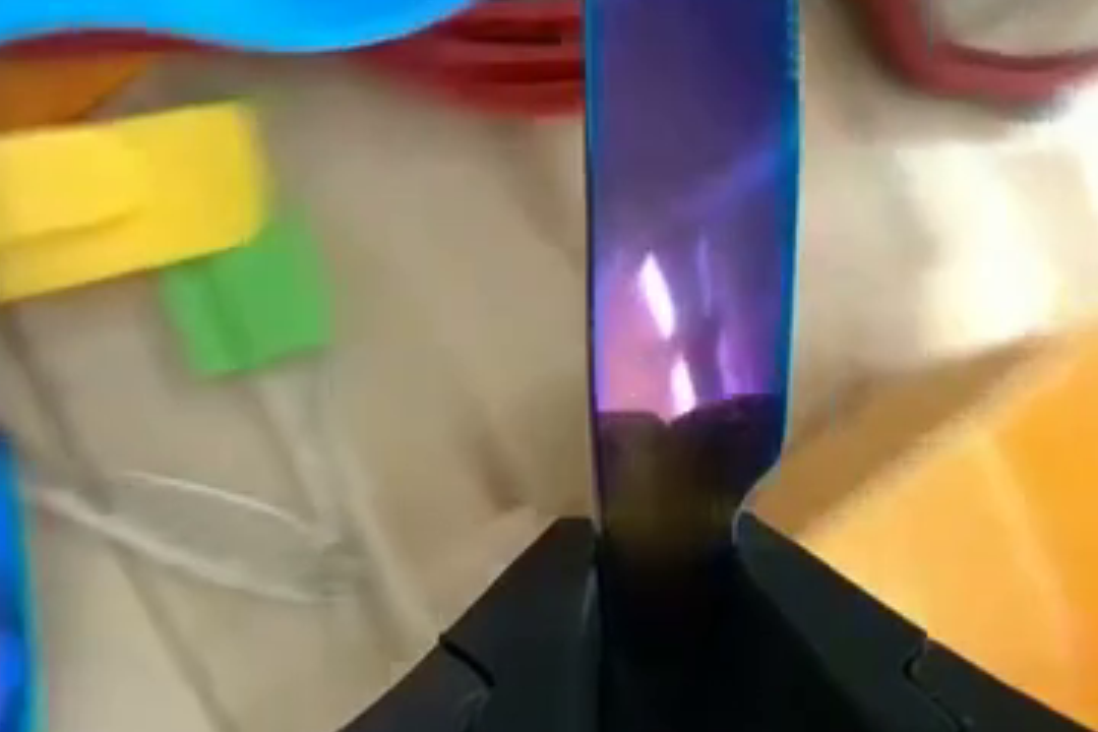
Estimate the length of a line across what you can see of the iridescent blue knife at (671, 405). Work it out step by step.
Physical size ≈ 1.7 cm
Edge pixels: (593, 405), (785, 405)
Size in pixels = 785 − 593 = 192 px
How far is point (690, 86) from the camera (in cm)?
8.1
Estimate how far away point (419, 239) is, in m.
0.24
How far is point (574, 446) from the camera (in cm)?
25.5
